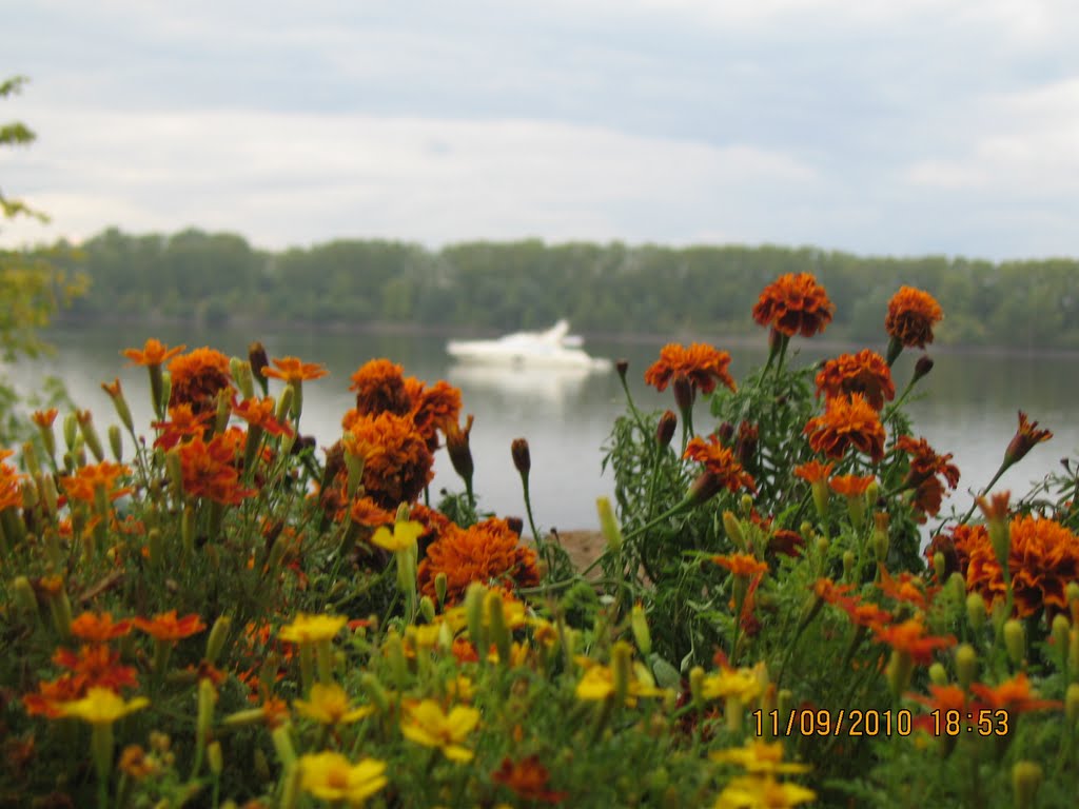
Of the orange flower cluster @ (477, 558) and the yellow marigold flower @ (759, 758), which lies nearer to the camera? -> yellow marigold flower
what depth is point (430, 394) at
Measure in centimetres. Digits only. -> 93
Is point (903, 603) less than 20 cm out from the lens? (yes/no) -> No
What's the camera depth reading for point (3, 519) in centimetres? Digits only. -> 65
